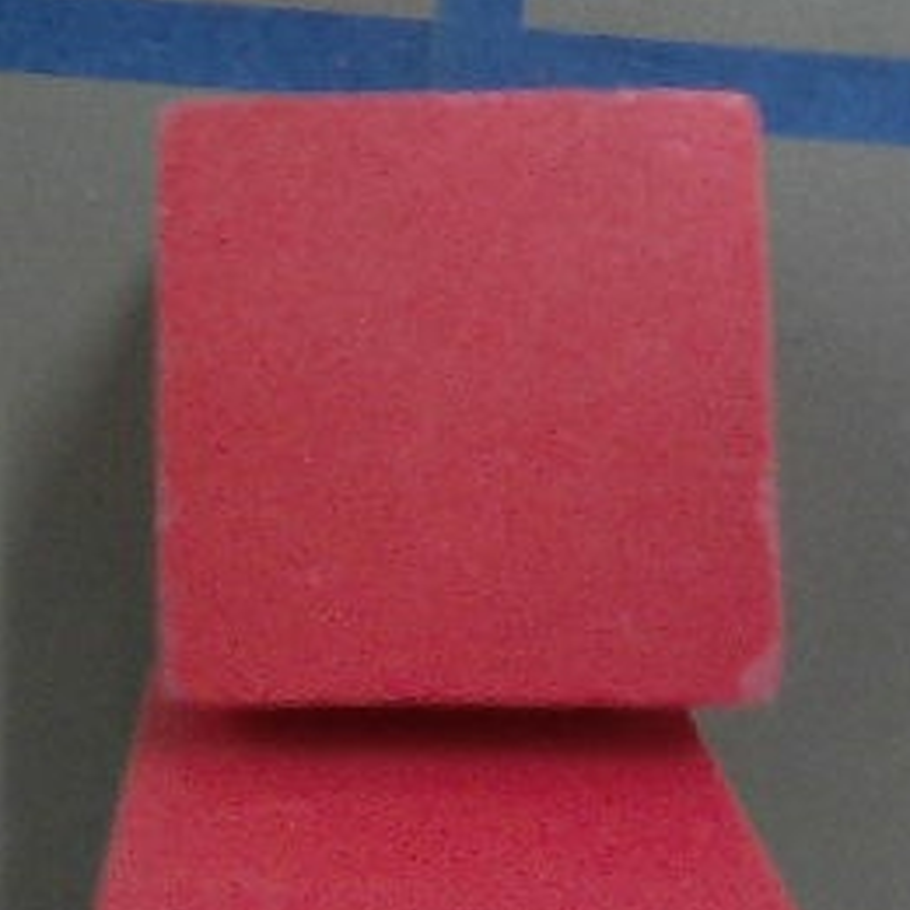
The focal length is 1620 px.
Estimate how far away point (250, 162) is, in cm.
13.6
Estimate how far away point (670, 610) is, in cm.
13.0
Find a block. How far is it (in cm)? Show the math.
Pixel: (467, 358)
Edge pixels: (159, 399), (768, 399)
Apparent size = 768 - 159 = 609 px
Physical size ≈ 5.0 cm
Depth = focal length * physical size / apparent size = 1620 * 5.0 / 609 = 13.3 cm
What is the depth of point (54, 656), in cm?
18.1
